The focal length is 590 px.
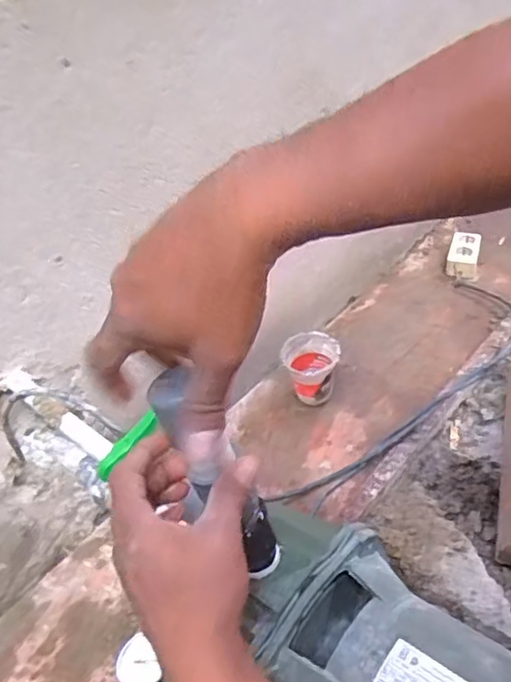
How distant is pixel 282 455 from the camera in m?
0.898

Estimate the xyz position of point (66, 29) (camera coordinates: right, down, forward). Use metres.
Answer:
(-0.191, -0.318, 0.638)

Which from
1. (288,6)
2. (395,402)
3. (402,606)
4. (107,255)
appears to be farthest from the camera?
(395,402)

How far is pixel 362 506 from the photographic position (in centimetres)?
80.4

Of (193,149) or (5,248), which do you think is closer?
(5,248)

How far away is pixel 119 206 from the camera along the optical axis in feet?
2.444

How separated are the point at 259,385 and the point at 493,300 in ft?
1.515

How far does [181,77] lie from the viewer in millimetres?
732

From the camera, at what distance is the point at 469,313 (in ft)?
3.497

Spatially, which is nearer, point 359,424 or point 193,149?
point 193,149

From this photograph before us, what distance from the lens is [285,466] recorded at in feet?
2.891

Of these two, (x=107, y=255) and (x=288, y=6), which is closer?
(x=107, y=255)

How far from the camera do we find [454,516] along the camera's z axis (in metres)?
0.871

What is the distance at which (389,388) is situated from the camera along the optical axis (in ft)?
3.117

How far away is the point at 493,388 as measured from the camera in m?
0.961

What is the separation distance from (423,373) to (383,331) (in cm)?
13.4

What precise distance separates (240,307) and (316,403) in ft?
2.224

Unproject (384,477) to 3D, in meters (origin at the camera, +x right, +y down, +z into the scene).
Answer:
(0.188, 0.198, 0.825)

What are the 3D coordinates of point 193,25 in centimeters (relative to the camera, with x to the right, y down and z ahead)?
(-7.2, -38.2, 74.1)

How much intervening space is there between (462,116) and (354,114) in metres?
0.051

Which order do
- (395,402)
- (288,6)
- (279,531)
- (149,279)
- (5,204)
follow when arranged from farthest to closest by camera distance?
(395,402)
(288,6)
(5,204)
(279,531)
(149,279)

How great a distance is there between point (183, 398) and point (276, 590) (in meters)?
0.190

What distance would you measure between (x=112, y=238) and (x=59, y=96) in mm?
166
